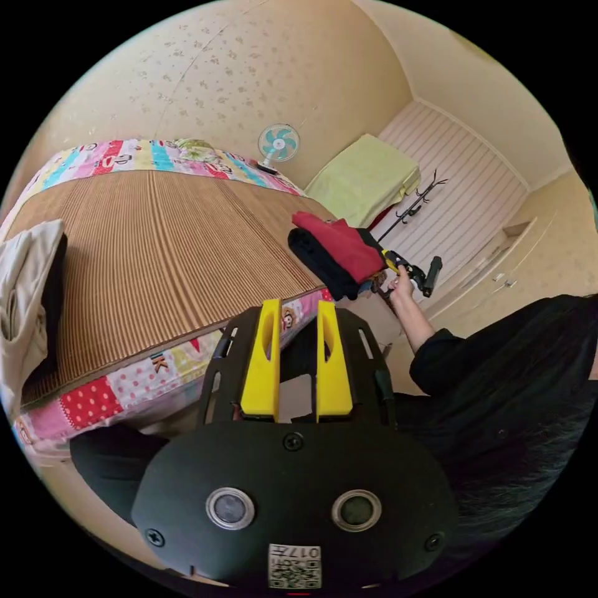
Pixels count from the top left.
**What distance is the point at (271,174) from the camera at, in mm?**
1275 millimeters

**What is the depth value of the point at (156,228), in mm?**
340 millimeters

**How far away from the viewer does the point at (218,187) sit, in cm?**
65.6 centimeters

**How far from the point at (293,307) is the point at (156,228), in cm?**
43.1 centimeters

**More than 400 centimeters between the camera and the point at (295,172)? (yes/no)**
no

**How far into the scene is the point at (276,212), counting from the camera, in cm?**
79.1 centimeters

